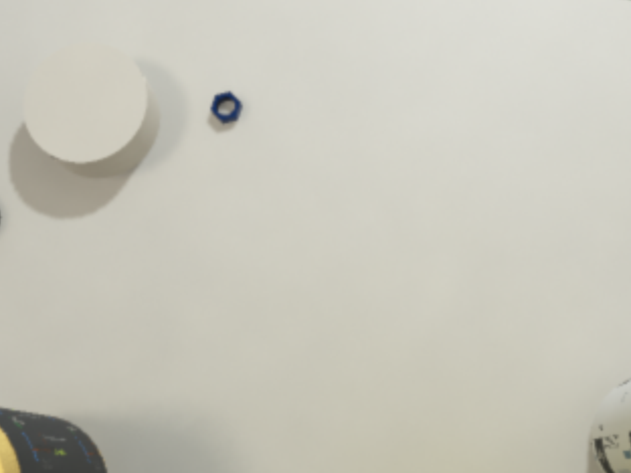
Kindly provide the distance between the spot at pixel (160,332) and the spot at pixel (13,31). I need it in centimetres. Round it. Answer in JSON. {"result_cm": 17}
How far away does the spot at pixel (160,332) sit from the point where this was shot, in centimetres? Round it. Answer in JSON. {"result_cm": 51}
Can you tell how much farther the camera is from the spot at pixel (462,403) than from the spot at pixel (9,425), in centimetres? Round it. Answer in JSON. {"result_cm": 9}
